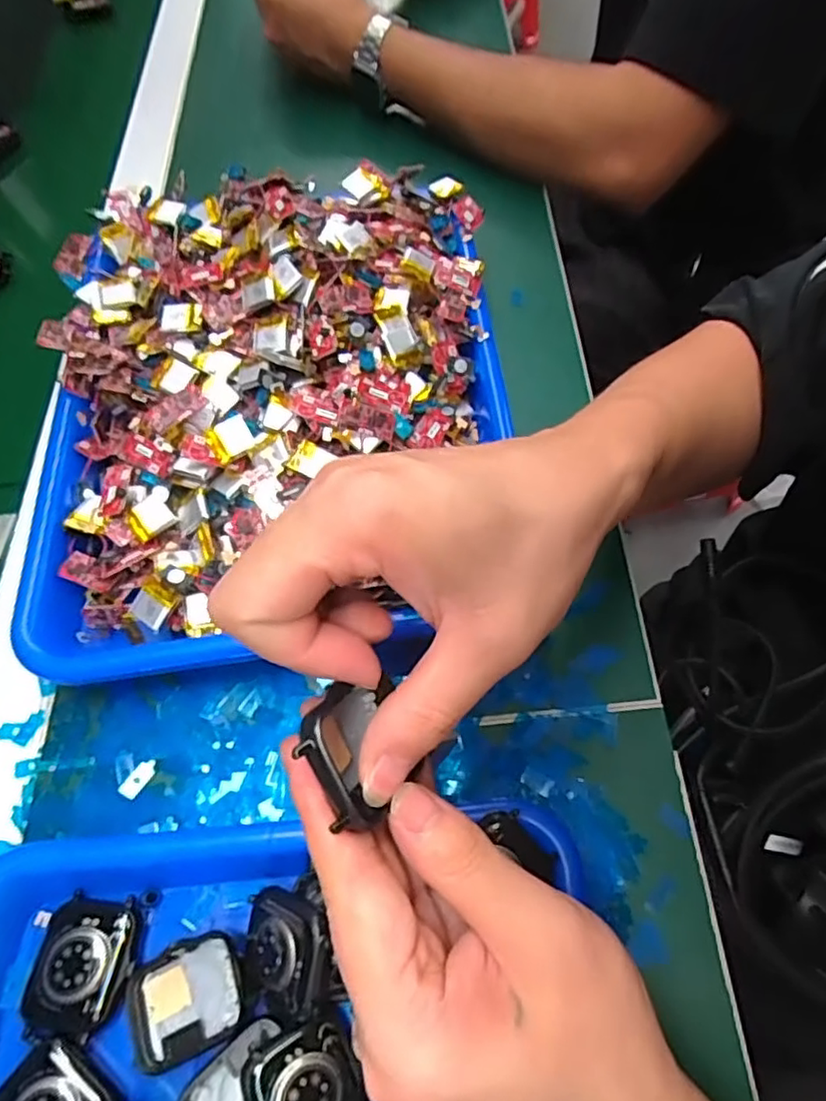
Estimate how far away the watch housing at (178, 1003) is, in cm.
24.4
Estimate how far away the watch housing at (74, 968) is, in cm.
24.8
